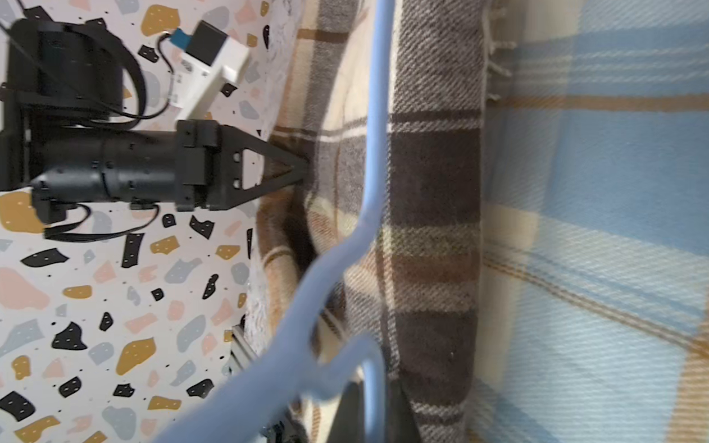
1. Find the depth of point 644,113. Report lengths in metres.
Somewhere near 0.160 metres.
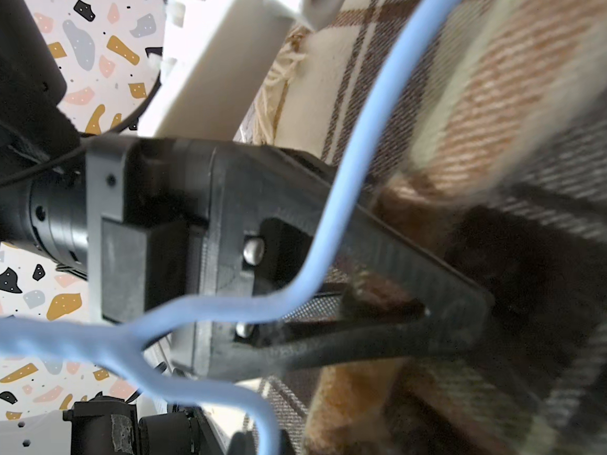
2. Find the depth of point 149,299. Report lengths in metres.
Somewhere near 0.095 metres.
